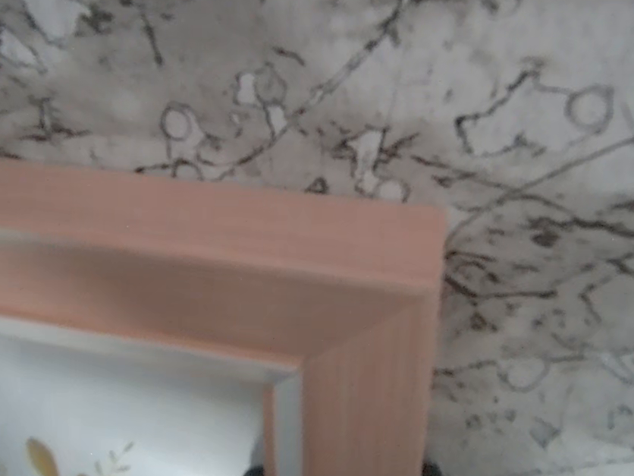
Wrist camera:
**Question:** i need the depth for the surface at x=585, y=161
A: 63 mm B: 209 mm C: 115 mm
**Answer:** A: 63 mm

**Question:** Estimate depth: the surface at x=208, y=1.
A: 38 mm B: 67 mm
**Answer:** B: 67 mm

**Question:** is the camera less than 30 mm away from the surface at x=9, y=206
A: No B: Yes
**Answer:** A: No

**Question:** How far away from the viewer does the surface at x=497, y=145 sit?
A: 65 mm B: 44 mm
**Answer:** A: 65 mm

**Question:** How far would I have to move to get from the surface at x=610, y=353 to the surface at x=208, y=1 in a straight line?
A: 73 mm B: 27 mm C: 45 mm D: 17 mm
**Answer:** A: 73 mm

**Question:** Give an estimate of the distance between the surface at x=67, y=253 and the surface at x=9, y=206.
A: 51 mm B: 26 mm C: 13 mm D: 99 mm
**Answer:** C: 13 mm

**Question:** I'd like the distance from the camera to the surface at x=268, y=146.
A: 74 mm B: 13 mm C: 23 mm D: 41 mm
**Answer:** A: 74 mm

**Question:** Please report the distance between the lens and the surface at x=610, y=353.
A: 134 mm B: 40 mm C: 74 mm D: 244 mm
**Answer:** C: 74 mm

